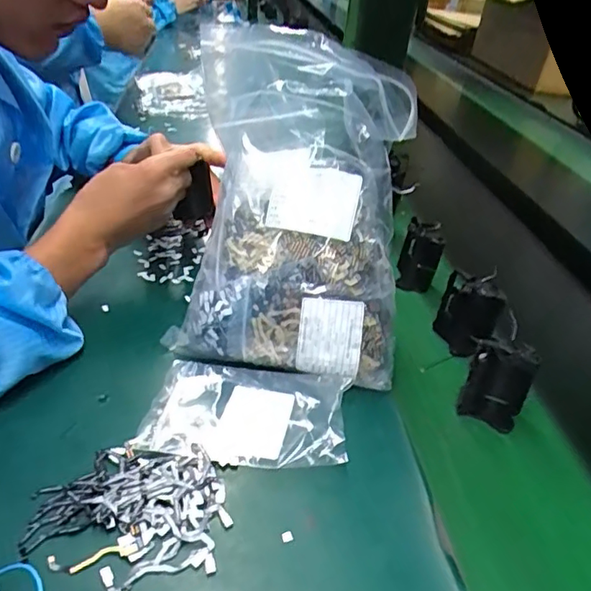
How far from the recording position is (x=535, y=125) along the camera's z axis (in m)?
1.25

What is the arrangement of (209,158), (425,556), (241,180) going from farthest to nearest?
1. (209,158)
2. (241,180)
3. (425,556)

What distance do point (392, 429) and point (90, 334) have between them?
10.74 inches

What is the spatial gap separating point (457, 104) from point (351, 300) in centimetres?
150.7

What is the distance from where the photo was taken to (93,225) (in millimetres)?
477

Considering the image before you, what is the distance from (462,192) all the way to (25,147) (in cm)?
68.5

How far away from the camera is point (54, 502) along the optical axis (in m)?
0.34

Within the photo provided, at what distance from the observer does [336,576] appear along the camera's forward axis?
1.049 feet

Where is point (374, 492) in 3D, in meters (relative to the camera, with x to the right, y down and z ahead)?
(0.053, 0.132, 0.366)

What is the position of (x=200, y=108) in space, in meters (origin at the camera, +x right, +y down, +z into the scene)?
(-0.166, -0.329, 0.958)

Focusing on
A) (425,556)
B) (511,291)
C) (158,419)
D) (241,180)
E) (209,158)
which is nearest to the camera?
(425,556)

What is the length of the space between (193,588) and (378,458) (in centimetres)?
15.2

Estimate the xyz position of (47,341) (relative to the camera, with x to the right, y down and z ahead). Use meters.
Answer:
(-0.194, 0.036, 0.427)

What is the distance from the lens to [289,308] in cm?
41.3

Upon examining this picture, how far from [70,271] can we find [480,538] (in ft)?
1.25

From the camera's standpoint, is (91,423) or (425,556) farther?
(91,423)

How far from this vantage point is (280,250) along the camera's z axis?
412 mm

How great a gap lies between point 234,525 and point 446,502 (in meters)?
0.15

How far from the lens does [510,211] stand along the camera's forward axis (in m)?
0.96

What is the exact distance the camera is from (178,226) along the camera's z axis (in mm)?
622

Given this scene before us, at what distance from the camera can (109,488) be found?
1.146 ft

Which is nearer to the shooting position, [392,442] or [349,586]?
[349,586]

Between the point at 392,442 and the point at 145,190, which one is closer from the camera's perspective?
the point at 392,442
